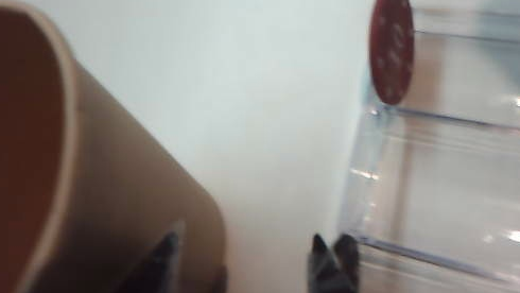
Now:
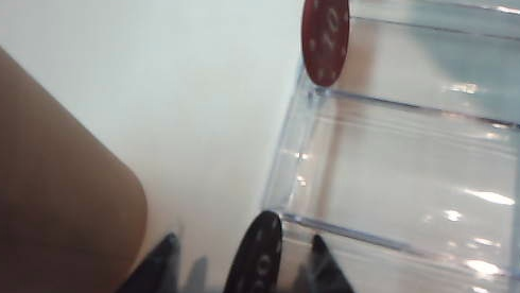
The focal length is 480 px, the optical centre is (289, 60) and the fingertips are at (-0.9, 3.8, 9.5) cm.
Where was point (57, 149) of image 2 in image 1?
[149, 176]
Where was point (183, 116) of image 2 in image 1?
[252, 135]
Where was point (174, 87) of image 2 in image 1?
[243, 106]
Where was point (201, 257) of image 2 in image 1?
[279, 279]
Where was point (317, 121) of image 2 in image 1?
[387, 140]
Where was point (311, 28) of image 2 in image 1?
[378, 45]
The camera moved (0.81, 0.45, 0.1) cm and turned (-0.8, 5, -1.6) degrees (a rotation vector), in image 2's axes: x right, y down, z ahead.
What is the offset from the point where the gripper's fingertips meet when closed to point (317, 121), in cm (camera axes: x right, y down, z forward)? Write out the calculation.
Match in image 1: (387, 140)
Lens distortion: small
Without the rotation = (387, 140) rotated by (0.8, -5, 1.6) degrees = (342, 134)
Disparity in x = 342 - 317 = 25 px
Pixels from centre = 342 - 289 = 53 px
Depth = (focal length * move right - pixels from centre * move ahead) / disparity = (480 * 0.81 - 53 * 0.1) / 25 = (388.8 - 5.3) / 25 = 383.5 / 25 = 15.3 cm
Right of the camera = (x - centre x) * depth / focal length = (317 - 289) * 15.3 / 480 = 0.9 cm
Down from the camera = (y - centre y) * depth / focal length = (121 - 60) * 15.3 / 480 = 1.9 cm
Offset = (right, down, depth) - fingertips = (0.9, 1.9, 15.3) - (-0.9, 3.8, 9.5) = (1.8, -1.9, 5.8) cm
Is that point where the fingertips would close? no
